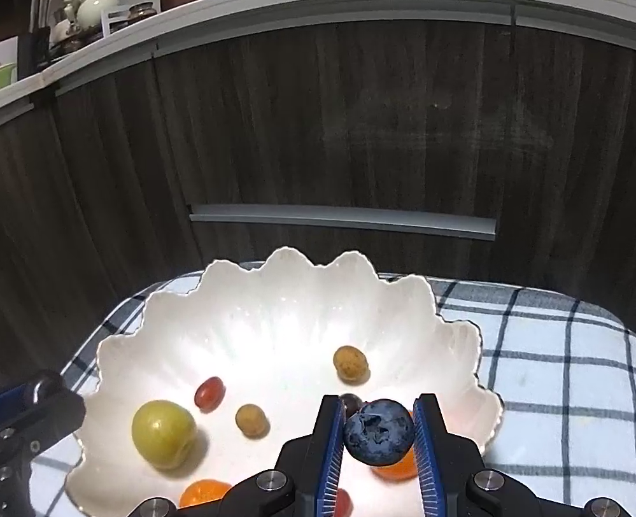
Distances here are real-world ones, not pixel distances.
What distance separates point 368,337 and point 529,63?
0.427m

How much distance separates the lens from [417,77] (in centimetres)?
50.1

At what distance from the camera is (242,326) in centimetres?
33.6

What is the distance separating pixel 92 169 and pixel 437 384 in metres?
0.892

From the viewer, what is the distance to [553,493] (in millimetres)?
185

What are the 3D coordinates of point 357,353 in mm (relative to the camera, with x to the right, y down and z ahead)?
(29, 70, 285)

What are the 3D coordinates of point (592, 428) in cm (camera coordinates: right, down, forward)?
(19.8, 12.2, 21.5)

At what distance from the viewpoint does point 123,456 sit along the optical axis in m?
0.230

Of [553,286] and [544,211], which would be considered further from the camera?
[553,286]

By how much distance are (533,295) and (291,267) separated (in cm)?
23.1

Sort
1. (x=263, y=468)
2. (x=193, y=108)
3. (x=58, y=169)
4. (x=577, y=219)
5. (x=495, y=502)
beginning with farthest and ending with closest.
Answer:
1. (x=58, y=169)
2. (x=193, y=108)
3. (x=577, y=219)
4. (x=263, y=468)
5. (x=495, y=502)

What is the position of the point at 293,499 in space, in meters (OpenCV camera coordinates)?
(-0.007, 0.048, 0.068)

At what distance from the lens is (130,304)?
420 millimetres

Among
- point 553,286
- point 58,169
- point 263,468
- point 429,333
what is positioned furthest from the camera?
point 58,169

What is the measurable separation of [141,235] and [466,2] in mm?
809

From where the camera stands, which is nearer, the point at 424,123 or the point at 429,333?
the point at 429,333

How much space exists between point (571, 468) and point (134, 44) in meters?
0.854

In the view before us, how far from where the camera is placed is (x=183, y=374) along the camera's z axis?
1.005ft

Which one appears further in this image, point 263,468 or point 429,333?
point 429,333

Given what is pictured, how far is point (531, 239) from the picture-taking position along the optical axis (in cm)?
56.9

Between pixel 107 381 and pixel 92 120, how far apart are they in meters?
0.704

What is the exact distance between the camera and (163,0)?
1035mm

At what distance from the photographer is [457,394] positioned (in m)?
0.226
